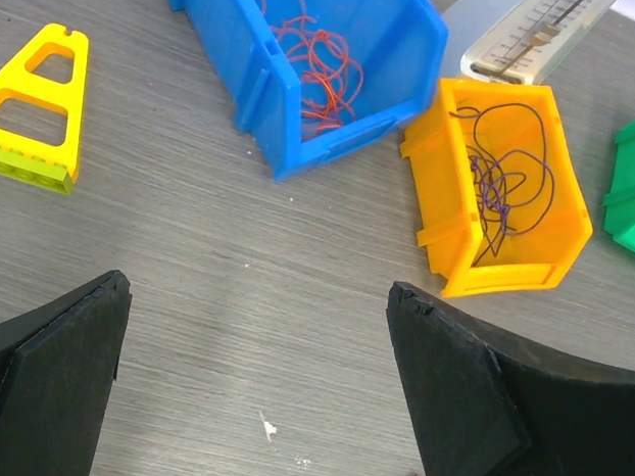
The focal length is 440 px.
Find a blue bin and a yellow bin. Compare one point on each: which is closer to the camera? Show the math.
Blue bin: pixel (391, 27), depth ≈ 37.1 cm
Yellow bin: pixel (535, 258), depth ≈ 41.9 cm
Compare the depths: 37.1 < 41.9
Closer: blue bin
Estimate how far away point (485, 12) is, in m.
0.382
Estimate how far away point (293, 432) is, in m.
0.341
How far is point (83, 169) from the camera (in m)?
0.352
